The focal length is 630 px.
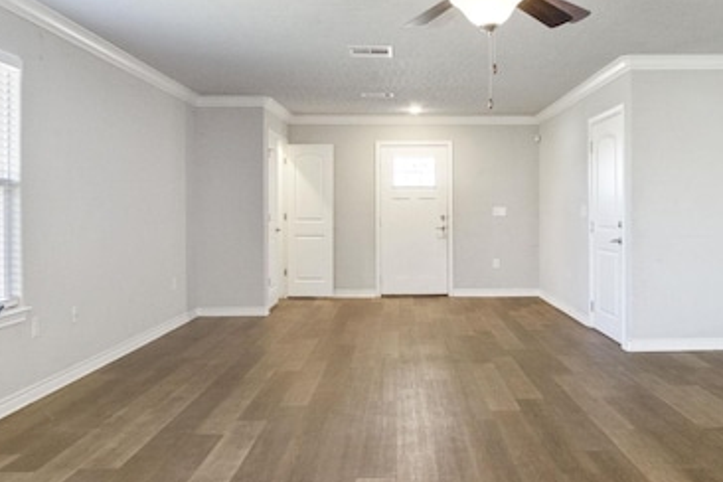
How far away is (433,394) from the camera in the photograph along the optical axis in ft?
13.2

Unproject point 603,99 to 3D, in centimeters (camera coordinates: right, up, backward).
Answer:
(226, 132, -566)

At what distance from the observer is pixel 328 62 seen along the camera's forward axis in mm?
5270

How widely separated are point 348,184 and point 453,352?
3806mm

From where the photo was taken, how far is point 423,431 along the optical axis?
335cm

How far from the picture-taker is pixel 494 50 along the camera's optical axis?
189 inches

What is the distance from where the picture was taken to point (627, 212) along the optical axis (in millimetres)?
5069

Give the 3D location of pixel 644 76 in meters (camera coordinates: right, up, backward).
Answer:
(2.34, 1.36, -4.96)

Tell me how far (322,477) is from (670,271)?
3577 mm

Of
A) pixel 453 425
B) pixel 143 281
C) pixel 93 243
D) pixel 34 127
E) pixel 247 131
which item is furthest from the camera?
pixel 247 131

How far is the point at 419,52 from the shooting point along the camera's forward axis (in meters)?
4.87

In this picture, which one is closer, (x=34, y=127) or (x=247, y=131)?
(x=34, y=127)

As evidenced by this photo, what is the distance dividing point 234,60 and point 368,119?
128 inches

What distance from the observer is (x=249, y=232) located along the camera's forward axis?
7.08 m

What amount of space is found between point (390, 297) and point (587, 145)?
3435 mm

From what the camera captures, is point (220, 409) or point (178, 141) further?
point (178, 141)

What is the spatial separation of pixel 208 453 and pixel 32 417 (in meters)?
1.27

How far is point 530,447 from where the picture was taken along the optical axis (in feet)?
10.0

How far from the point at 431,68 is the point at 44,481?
13.4 ft

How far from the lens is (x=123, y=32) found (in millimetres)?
4529

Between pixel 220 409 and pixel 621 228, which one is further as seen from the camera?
pixel 621 228

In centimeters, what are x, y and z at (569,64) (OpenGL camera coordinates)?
(180, 152, -524)

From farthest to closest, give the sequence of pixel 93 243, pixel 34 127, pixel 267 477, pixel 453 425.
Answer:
pixel 93 243 → pixel 34 127 → pixel 453 425 → pixel 267 477
